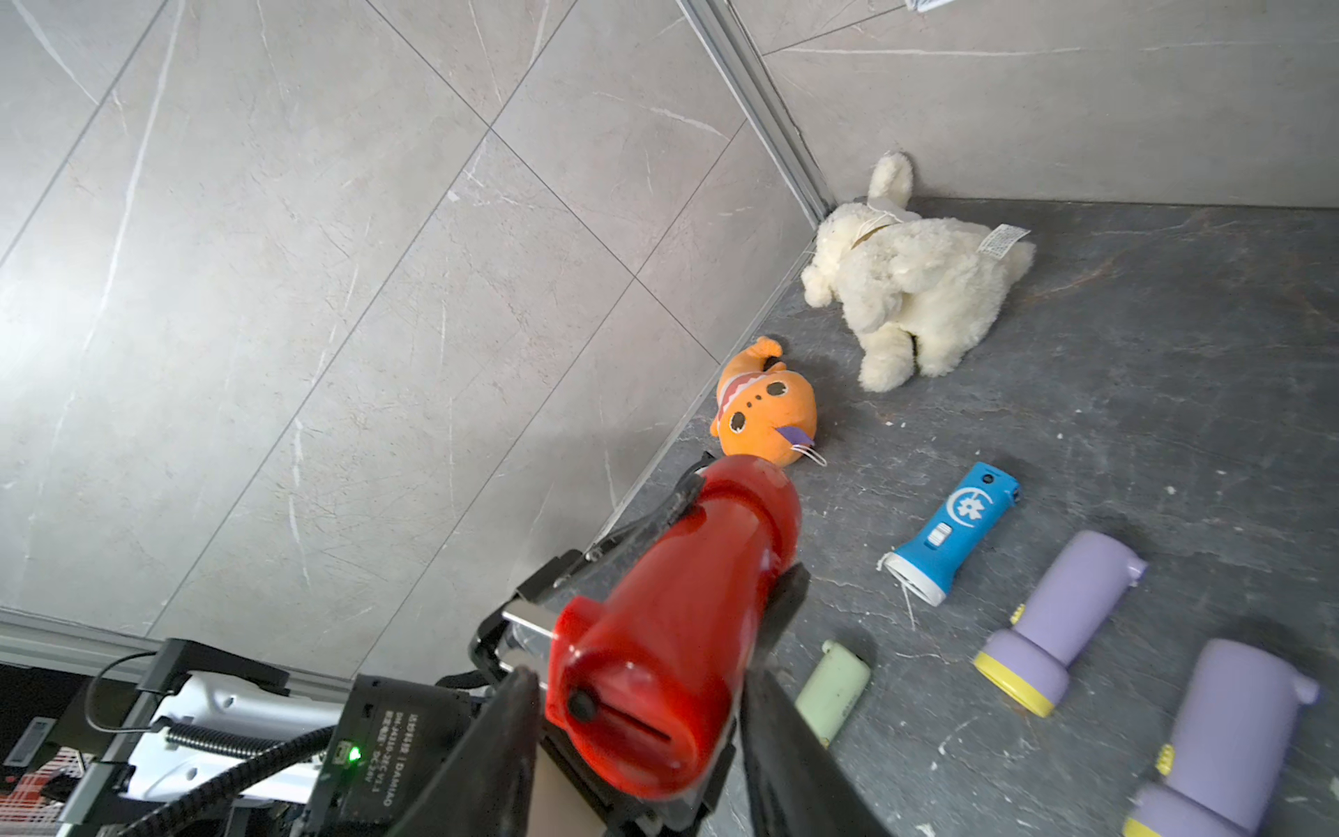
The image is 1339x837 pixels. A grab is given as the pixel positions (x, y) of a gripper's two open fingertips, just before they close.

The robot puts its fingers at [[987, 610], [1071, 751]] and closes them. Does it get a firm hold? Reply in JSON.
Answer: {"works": true}

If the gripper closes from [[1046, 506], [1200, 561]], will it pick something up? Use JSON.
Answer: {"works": false, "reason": "slips"}

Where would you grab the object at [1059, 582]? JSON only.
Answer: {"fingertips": [[1015, 595], [1113, 651]]}

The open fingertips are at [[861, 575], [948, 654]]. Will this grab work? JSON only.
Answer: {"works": false, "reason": "misses"}

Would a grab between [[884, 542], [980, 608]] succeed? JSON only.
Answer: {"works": true}

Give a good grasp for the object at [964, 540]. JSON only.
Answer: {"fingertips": [[914, 518], [995, 574]]}

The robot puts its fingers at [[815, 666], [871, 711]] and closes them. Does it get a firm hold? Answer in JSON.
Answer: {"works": true}

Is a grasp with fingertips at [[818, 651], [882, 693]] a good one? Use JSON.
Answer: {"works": true}

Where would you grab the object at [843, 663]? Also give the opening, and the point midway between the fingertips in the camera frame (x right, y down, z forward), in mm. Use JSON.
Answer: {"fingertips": [[817, 718], [868, 644]], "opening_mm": 75, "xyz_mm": [173, 213, 409]}

